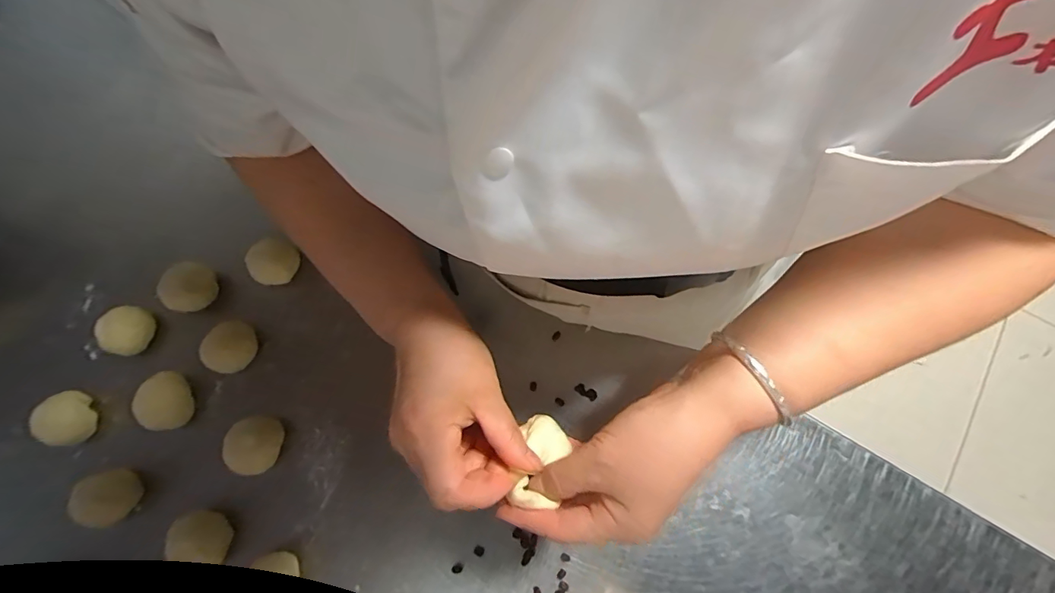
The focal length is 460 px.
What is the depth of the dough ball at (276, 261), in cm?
52.4
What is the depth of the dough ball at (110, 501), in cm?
45.7
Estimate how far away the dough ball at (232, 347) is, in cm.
49.8
